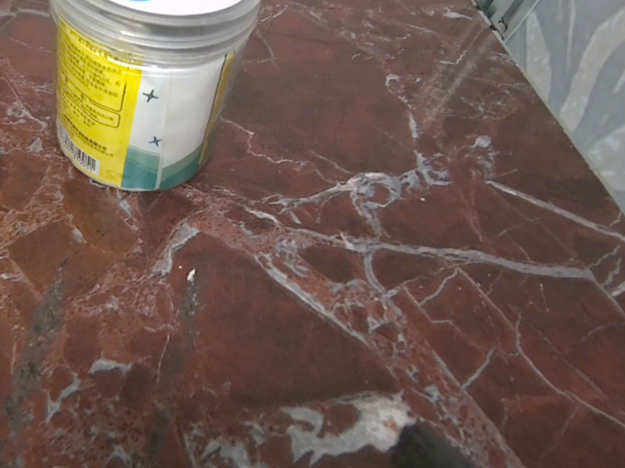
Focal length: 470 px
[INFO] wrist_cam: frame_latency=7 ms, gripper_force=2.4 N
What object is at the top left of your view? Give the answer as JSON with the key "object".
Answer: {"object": "cylindrical container with a label"}
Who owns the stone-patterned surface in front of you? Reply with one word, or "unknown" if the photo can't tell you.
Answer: Unknown
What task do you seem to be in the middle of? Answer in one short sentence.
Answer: It isn't clear, but I may be about to handle the container on the stone surface.
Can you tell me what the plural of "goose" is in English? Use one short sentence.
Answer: The plural of "goose" is "geese".
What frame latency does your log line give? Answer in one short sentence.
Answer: The frame latency is 7 ms.
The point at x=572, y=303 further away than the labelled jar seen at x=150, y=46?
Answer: yep
